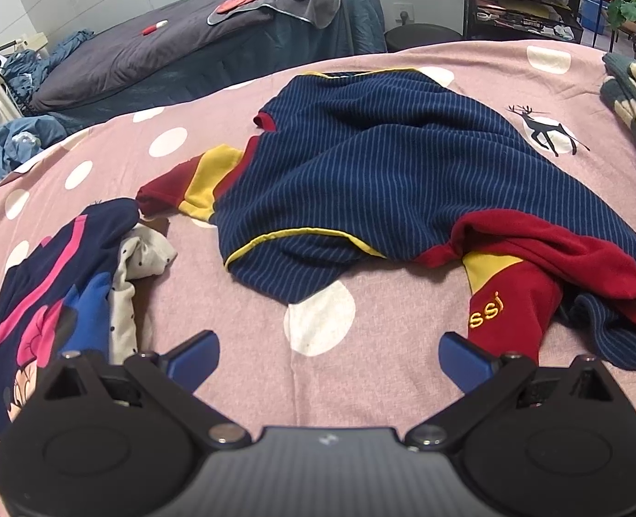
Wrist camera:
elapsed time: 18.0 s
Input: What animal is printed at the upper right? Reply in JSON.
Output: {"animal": "deer"}
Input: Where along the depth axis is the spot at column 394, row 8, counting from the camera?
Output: roughly 120.0 cm
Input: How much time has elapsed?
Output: 18.0 s
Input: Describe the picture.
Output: A two-fingered gripper is held over a bed with a pink, white-spotted cover, where a navy striped garment with red and yellow parts lies near a small pile of other clothes.
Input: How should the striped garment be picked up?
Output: Gently pinch a fabric fold
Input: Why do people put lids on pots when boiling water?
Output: A lid traps heat, so the water boils faster.
